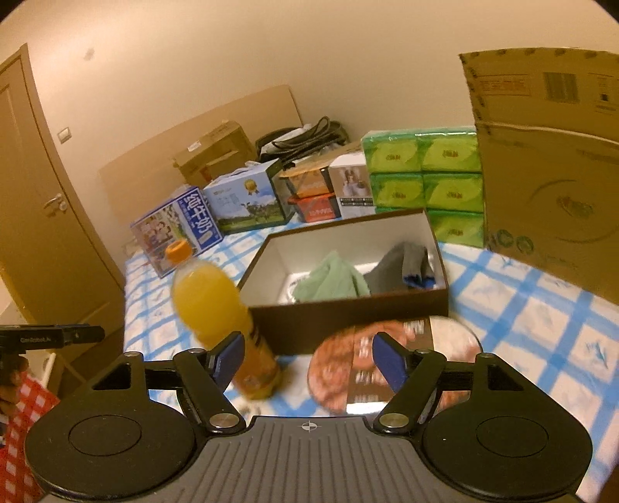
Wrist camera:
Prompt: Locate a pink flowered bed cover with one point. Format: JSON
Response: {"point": null}

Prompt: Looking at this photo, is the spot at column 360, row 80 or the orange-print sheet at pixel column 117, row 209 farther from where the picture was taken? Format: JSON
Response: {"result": null}

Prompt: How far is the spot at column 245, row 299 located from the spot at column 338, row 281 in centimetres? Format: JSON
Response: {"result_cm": 17.3}

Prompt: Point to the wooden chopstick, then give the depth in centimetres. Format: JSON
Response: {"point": null, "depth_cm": null}

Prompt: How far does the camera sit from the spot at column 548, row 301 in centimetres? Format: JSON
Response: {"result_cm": 36.6}

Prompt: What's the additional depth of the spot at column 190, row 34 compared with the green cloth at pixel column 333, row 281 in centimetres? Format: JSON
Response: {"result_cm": 75.4}

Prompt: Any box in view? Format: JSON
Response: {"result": true}

